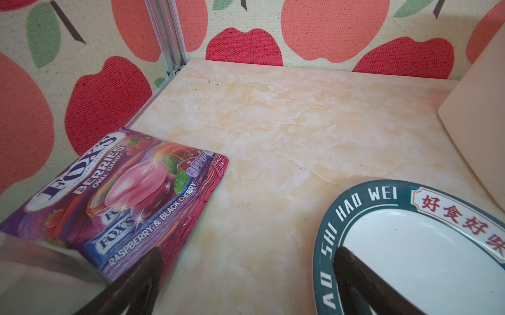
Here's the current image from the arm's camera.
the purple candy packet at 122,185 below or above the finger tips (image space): above
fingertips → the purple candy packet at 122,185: 12.2 centimeters
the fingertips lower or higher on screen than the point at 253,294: higher
